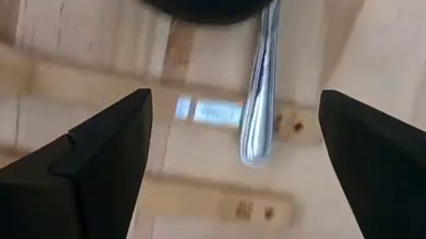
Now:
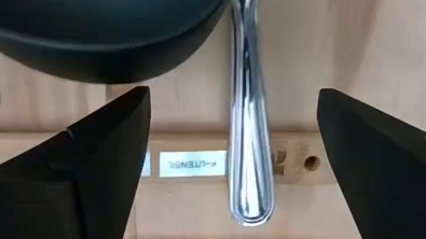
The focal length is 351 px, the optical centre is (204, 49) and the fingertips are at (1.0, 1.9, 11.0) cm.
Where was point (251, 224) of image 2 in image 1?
[253, 168]
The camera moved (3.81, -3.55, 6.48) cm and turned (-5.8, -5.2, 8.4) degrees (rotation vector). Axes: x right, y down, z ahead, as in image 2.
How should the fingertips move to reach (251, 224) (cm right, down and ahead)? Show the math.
Same point in image 1: (253, 168)
Lens distortion: small
Without the rotation = (253, 168) rotated by (5.8, 5.2, -8.4) degrees = (298, 121)
Parallax in y = 121 - 224 = -103 px
Pixels from centre = 121 - 49 = 72 px
Depth = (focal length * move down - pixels from centre * move ahead) / parallax = (351 * (-3.55) - 72 * 6.48) / (-103) = (-1246.05 - 466.56) / (-103) = -1712.61 / (-103) = 16.6 cm
Right of the camera = (x - centre x) * depth / focal length = (251 - 204) * 16.6 / 351 = 2.2 cm
Down from the camera = (y - centre y) * depth / focal length = (224 - 49) * 16.6 / 351 = 8.3 cm
Offset = (right, down, depth) - fingertips = (2.2, 8.3, 16.6) - (1.0, 1.9, 11.0) = (1.2, 6.4, 5.6) cm
Between the fingers? no
